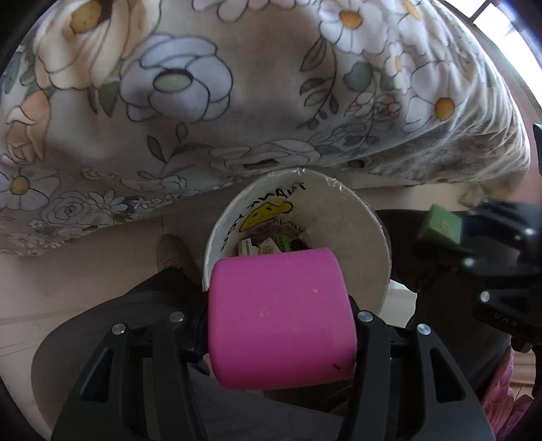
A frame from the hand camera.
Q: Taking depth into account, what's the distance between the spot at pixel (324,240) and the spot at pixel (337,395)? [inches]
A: 11 in
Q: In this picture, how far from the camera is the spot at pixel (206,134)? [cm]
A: 10 cm
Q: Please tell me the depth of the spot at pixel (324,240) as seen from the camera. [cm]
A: 39 cm
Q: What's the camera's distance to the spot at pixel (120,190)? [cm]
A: 15 cm
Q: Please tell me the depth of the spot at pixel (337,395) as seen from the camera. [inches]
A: 9 in
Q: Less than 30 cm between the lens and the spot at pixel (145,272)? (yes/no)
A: no
